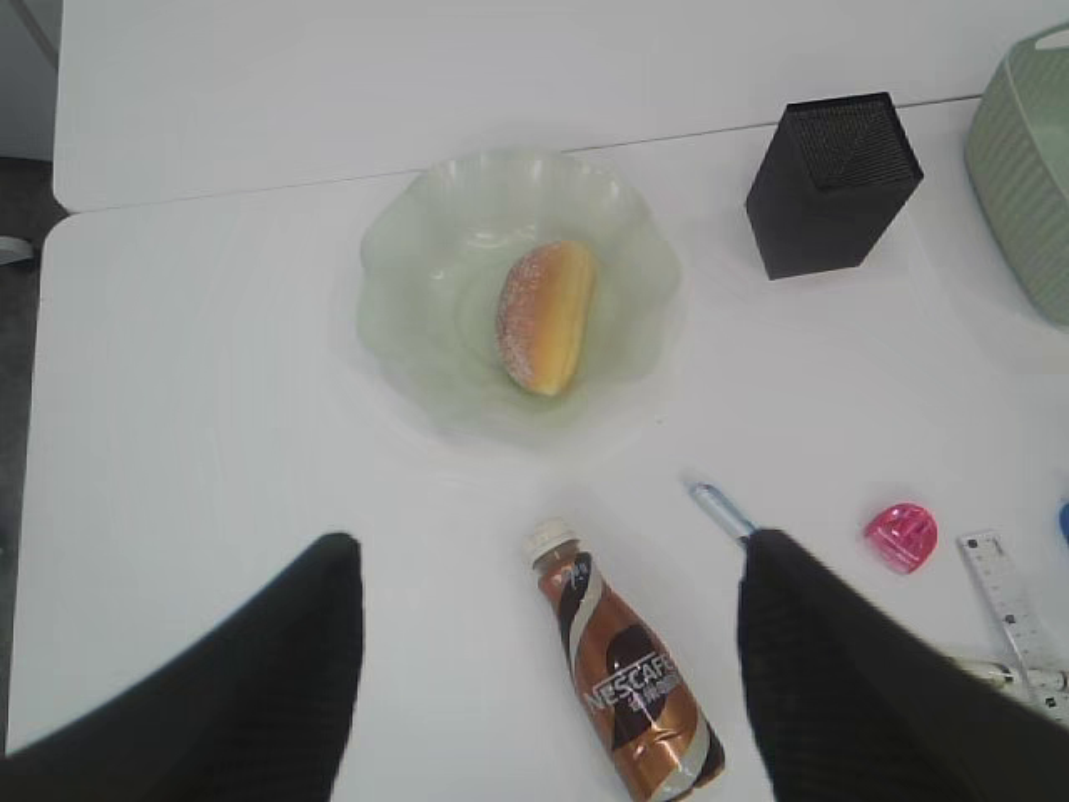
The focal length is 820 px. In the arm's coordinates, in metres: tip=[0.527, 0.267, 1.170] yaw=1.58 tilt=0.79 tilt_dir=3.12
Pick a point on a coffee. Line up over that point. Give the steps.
Coffee: at (628, 679)
Where the gripper would land: (520, 707)
Error right in the image ≈ 0.059 m
Error up in the image ≈ 0.013 m
Image right, in the arm's axes = (cos(yaw), sin(yaw)) = (cos(1.58), sin(1.58)) = (-0.009, 1.000)
Image up, in the arm's axes = (-sin(yaw), cos(yaw)) = (-1.000, -0.009)
Move = error right · image right + error up · image up = 0.059 · (-0.009, 1.000) + 0.013 · (-1.000, -0.009) = (-0.014, 0.059) m
New position = tip + move = (0.527, 0.267) + (-0.014, 0.059) = (0.513, 0.326) m
Distance to move = √((-0.014)² + 0.059²) = 0.061 m
Already lined up (within 0.02 m)? 0.061 ≥ 0.02, so no
